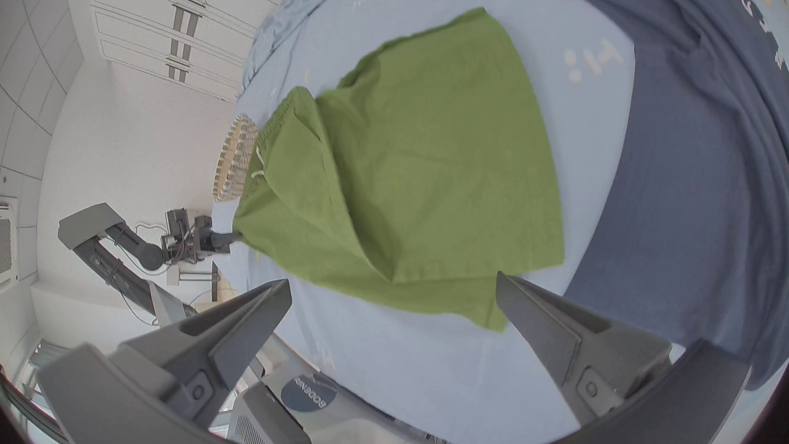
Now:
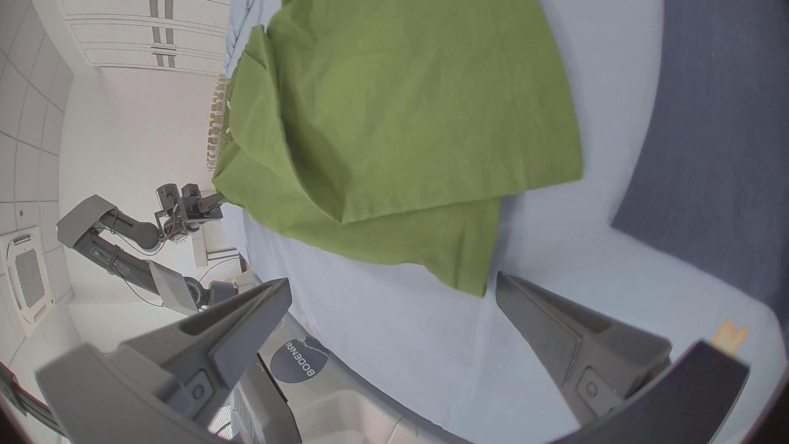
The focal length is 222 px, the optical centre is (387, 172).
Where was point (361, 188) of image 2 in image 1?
[412, 258]
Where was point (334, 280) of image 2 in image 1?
[367, 327]
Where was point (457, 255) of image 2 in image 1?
[486, 309]
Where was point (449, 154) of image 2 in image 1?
[485, 245]
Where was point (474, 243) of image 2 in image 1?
[498, 300]
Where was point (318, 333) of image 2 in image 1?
[333, 369]
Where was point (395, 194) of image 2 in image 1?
[442, 266]
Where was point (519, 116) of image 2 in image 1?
[531, 228]
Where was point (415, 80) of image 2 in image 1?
[464, 190]
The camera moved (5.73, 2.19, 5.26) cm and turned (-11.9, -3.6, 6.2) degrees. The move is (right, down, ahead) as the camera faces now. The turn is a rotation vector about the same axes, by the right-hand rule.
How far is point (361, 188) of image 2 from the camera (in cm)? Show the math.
Same point in image 1: (412, 258)
Lens distortion: small
With the camera's turn undone = (412, 258) rotated by (11.9, 3.6, -6.2) degrees = (431, 205)
Shift in x = 431 − 361 = 70 px
Pixels from centre = 431 − 387 = 44 px
Depth = (focal length × move right − pixels from centre × move ahead) ÷ shift = (222 × 5.73 − 44 × 5.26) ÷ 70 = (1272.06 − 231.44) ÷ 70 = 1040.62 ÷ 70 = 14.9 cm
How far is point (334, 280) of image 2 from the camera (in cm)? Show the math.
Same point in image 1: (367, 327)
Lens distortion: too large to triangulate
Depth by eye ≈ 18.9 cm
